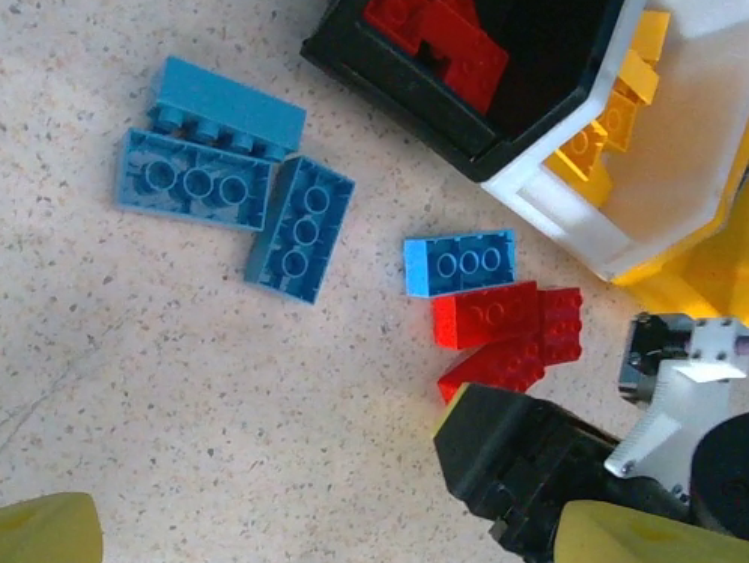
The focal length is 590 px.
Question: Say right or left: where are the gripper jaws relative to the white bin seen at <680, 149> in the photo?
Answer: Left.

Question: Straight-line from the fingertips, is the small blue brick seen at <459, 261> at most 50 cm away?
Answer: Yes.

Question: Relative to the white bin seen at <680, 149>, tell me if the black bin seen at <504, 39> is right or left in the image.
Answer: Left.

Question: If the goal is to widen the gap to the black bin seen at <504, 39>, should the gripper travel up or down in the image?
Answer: Down.

